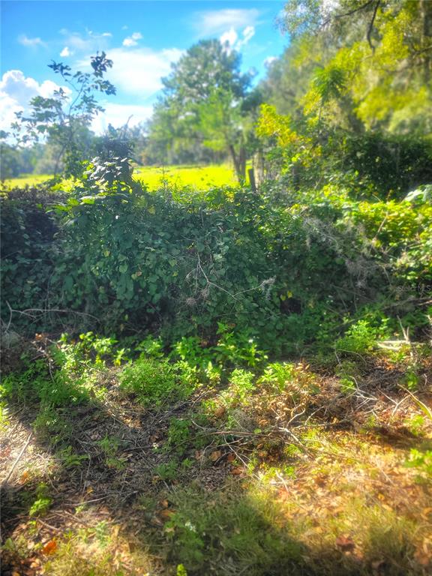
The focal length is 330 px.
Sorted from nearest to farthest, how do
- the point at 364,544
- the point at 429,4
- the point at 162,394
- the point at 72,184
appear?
the point at 364,544 < the point at 162,394 < the point at 72,184 < the point at 429,4

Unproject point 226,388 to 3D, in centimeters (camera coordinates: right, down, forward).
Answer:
(11, 97, 317)

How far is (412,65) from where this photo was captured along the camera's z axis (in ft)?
27.9

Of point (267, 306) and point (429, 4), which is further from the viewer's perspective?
point (429, 4)

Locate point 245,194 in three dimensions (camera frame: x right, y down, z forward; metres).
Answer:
(0.36, -1.12, 3.94)

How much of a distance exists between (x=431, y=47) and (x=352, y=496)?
10.4 meters

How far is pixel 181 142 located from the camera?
16938 mm

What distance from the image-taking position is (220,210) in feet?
12.7

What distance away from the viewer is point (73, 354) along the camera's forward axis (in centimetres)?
361

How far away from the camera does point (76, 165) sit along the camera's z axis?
18.1 feet

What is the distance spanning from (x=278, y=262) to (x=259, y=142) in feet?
31.1

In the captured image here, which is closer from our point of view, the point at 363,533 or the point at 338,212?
the point at 363,533

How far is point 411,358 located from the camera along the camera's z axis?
311 cm

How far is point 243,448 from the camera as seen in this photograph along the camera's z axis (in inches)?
99.1

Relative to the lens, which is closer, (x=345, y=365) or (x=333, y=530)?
(x=333, y=530)

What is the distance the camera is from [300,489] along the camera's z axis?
7.05 ft

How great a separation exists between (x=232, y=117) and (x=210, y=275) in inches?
583

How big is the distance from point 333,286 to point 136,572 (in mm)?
3495

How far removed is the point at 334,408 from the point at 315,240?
2145 mm

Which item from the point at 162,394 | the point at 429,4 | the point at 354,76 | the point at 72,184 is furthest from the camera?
the point at 354,76

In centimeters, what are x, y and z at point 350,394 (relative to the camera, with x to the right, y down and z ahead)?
(117, 92, 285)

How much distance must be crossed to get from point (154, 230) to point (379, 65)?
28.9ft

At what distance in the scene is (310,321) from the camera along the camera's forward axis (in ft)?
12.8
